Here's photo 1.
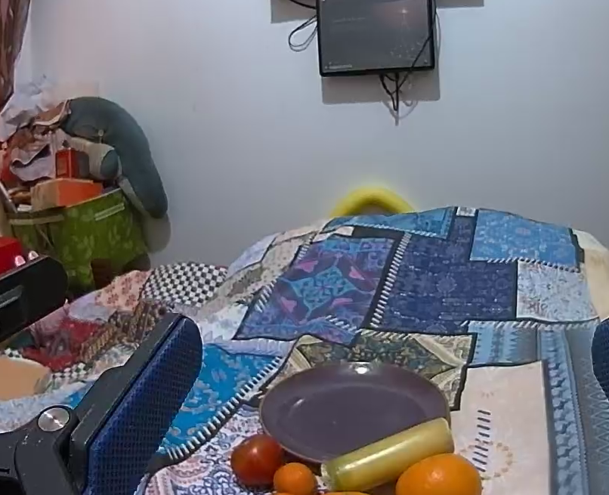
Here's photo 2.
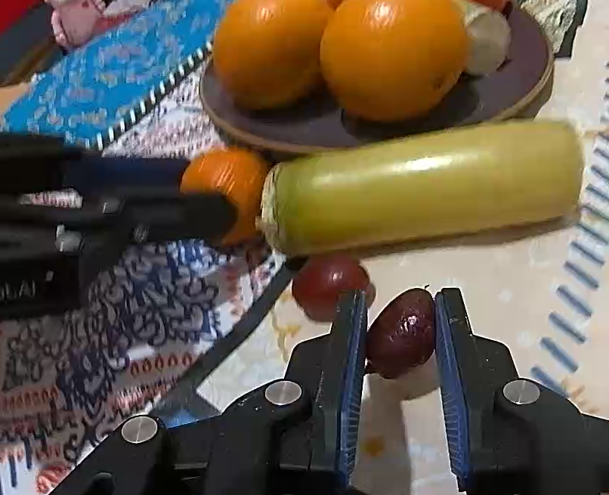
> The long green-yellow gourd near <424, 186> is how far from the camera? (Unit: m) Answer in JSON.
{"result_m": 0.15}
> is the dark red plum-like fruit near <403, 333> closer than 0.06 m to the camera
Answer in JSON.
{"result": false}
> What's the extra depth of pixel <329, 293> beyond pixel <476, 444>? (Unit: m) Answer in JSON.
{"result_m": 0.08}
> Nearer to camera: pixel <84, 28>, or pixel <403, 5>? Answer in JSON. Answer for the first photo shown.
{"result": "pixel <403, 5>"}
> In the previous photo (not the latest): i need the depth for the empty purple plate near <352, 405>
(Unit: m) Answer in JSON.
{"result_m": 0.49}
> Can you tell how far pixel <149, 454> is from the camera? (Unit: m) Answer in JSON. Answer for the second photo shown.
{"result_m": 0.07}
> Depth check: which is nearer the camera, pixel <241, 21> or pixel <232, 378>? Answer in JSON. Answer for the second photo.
{"result": "pixel <232, 378>"}
